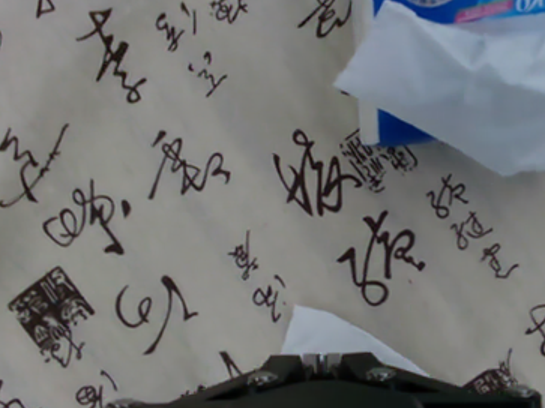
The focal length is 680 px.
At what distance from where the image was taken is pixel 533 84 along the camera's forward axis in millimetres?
248

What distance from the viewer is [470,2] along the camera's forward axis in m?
0.266

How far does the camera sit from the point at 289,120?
32.1cm

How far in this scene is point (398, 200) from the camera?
325 mm

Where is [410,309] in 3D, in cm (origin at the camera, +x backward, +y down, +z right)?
(-32.9, 5.2, 6.8)

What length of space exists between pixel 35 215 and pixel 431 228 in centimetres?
18.6

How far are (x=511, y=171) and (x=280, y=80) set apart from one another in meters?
0.114

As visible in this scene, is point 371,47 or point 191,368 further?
point 191,368

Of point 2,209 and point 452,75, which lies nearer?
point 452,75

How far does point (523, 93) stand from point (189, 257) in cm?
16.8

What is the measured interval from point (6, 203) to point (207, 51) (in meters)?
0.115

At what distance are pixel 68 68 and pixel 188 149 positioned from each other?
6.4 centimetres

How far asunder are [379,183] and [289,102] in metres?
0.058

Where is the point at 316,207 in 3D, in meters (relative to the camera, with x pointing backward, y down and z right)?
(-0.325, 0.002, 0.021)

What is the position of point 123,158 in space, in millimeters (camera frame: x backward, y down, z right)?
(-321, -21, -69)

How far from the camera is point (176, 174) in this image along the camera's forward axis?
0.323 meters

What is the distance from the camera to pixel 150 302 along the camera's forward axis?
1.080 ft

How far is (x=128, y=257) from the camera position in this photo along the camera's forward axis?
0.327 metres

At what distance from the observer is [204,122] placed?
1.052ft

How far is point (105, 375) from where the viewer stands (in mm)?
333
